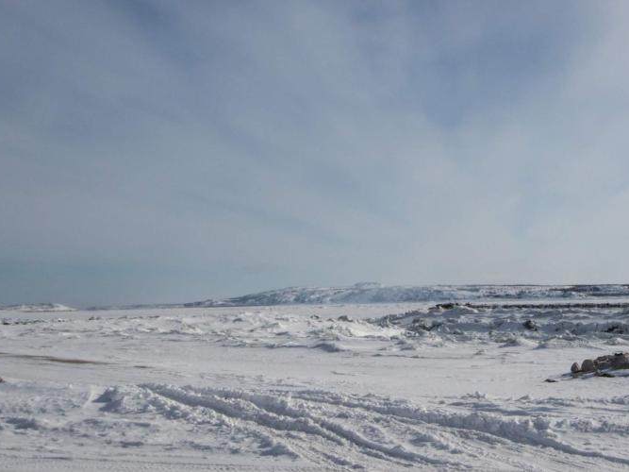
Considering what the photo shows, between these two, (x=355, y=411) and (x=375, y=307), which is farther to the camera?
(x=375, y=307)

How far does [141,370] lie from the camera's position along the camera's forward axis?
46.9ft

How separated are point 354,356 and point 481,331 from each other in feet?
35.9

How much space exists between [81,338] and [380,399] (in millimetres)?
16889

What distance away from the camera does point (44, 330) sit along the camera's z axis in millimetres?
28653

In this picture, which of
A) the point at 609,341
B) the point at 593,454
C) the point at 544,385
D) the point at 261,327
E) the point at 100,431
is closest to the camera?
the point at 593,454

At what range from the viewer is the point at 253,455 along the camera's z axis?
22.0 feet

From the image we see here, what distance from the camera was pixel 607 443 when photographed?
21.5 feet

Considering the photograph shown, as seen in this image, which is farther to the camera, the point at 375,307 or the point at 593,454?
the point at 375,307

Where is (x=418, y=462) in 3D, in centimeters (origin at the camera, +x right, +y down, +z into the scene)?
(76, 162, 619)

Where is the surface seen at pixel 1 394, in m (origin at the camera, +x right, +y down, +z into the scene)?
(-3.32, 1.73, 10.34)

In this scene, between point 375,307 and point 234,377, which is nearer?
point 234,377

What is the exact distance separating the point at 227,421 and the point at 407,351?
11.2 meters

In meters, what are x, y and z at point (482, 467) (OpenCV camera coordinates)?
(1.17, 1.60, 5.90)

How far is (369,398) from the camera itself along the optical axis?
9218 millimetres

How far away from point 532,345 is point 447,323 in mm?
10506

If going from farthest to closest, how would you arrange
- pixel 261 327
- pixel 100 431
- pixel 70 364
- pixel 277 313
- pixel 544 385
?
pixel 277 313, pixel 261 327, pixel 70 364, pixel 544 385, pixel 100 431

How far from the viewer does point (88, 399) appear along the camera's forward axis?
9678 mm

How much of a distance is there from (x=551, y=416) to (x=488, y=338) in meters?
16.4

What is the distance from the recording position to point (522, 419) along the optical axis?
23.8 ft

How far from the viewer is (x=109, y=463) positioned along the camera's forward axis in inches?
260

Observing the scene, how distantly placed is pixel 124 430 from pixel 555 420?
3.72m

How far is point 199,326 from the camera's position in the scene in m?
28.7
